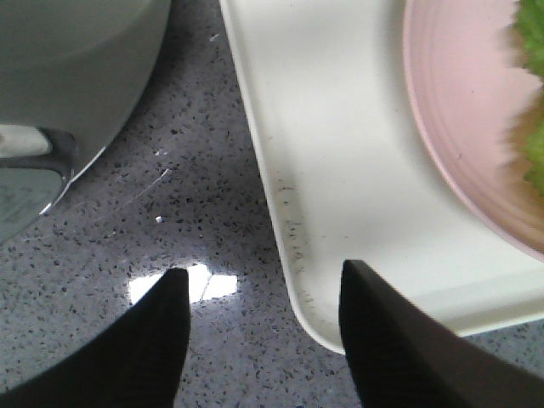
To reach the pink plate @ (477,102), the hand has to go right.
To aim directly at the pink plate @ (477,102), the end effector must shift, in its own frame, up.
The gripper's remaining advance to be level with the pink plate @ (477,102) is 3.9 inches.
